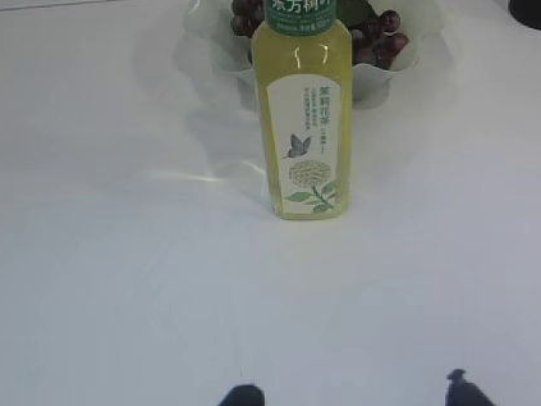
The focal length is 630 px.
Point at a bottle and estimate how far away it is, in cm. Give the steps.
Pixel: (303, 46)
Opposite edges: (257, 98), (351, 98)
Apparent size = 351 − 257 = 94 px
Actual size ≈ 5.8 cm
Distance = focal length × actual size ÷ apparent size = 630 × 5.8 ÷ 94 = 38.9 cm
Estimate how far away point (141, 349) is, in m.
0.40
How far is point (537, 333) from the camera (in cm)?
41.0
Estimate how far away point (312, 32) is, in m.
0.36
